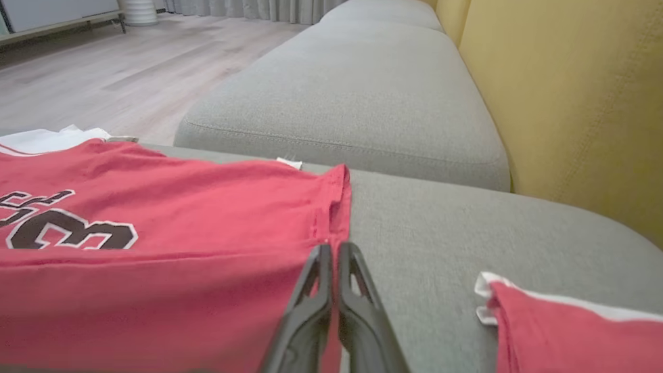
From where this photo was taken, how far away is the surface at (175, 55)? Tell me briefly.
=> 85.8 in.
Quick check: how far is the surface at (611, 208) from the surface at (408, 226)? Tell me briefly.
=> It's about 13.0 in.
What is the true 3D distance from the surface at (287, 226) to the surface at (558, 290)? Tell me briefly.
=> They're about 8.0 in apart.
What's the camera depth reading for the surface at (460, 315)? Tell me briefly.
=> I'd say 7.9 in.
Does the surface at (558, 290) lie beyond 20 in of the camera? Reply YES or NO.
=> NO
how far away is the surface at (408, 226) from the camera in this shot
Tell me briefly.
=> Around 10.8 in.
